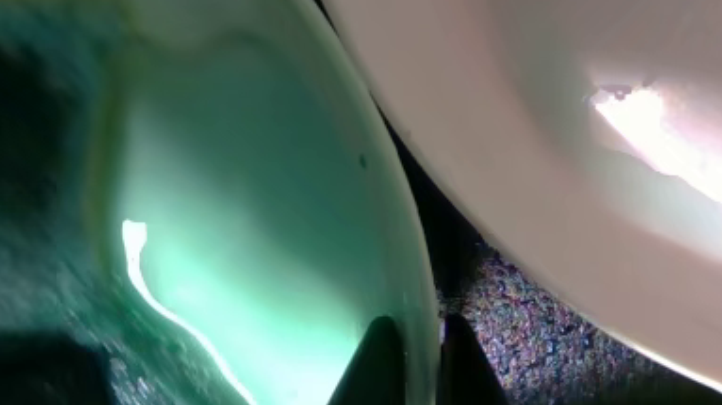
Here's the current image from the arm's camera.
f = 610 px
Between the point at (673,51) and the point at (80,321), which is nearer the lens?

point at (673,51)

Need depth of the point at (127,10) from the camera. Use cm.

8.2

Which would the camera see as farther away: the point at (511,130) or the point at (681,388)?

point at (681,388)

